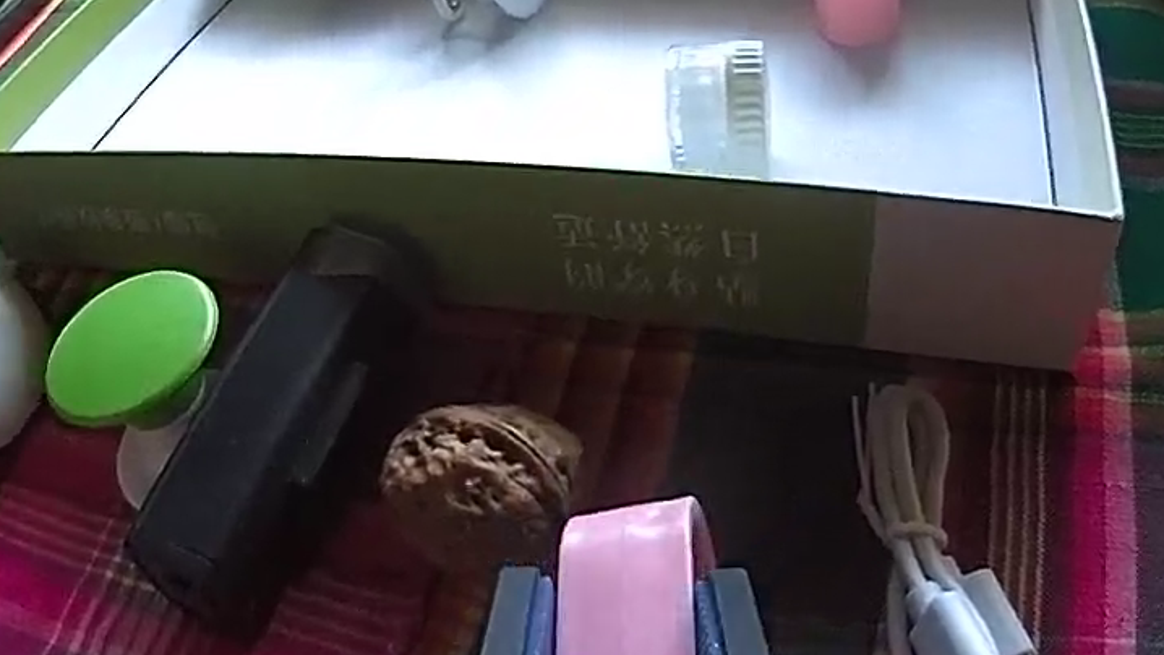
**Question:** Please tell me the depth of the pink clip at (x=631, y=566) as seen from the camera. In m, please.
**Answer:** 0.117 meters

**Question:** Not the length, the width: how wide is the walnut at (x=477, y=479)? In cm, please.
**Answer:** 2.7 centimeters

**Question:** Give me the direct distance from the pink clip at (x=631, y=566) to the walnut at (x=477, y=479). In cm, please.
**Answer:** 2.7 centimeters

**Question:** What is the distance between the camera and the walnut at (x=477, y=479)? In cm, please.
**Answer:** 13.4 centimeters

